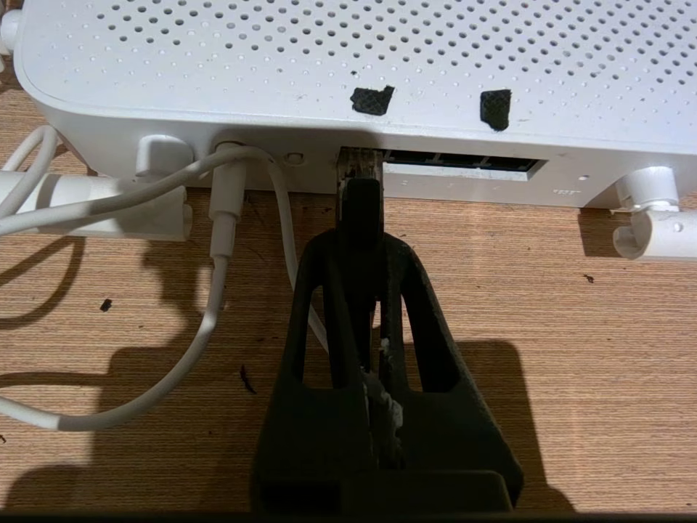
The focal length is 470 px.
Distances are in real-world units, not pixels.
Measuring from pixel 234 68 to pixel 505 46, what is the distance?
6.8cm

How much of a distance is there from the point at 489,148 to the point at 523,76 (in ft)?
0.068

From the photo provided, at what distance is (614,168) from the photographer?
0.128m

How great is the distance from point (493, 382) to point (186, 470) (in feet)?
0.275

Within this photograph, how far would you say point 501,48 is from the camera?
121 mm

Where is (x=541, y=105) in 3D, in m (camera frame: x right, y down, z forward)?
(0.047, -0.038, 0.118)

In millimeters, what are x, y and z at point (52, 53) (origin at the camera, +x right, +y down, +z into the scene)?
(-70, -49, 105)

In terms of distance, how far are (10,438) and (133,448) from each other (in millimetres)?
30

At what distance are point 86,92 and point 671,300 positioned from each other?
0.172 m

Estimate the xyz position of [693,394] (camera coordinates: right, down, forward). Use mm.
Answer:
(98, 38, 138)

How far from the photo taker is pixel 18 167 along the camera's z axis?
0.118m

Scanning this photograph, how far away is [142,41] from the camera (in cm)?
10.8

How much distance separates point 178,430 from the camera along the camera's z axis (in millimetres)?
115

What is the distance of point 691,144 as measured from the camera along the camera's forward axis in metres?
0.122

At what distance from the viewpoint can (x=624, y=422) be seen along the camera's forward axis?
0.132m

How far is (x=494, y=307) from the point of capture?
13.8 cm

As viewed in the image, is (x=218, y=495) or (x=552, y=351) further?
(x=552, y=351)

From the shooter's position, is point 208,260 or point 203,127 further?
point 208,260

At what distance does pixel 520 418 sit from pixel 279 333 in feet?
0.227

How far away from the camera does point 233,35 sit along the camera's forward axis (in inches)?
4.40
